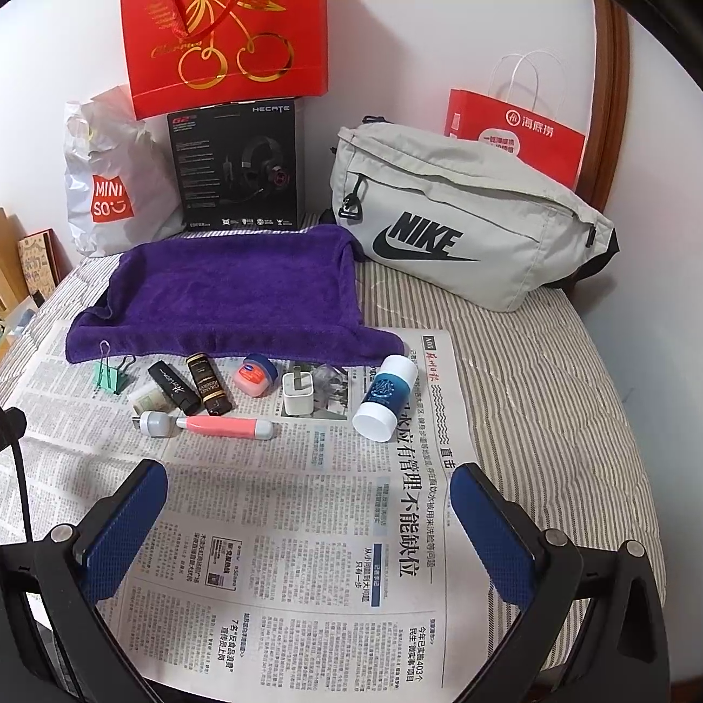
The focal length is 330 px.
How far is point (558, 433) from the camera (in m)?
0.27
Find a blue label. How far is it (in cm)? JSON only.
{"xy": [388, 389], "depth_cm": 27.4}
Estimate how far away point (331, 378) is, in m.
0.33
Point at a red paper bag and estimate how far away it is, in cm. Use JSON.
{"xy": [547, 145], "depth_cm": 33.3}
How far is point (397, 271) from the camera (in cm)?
45.7
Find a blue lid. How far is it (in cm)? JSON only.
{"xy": [259, 359], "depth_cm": 31.6}
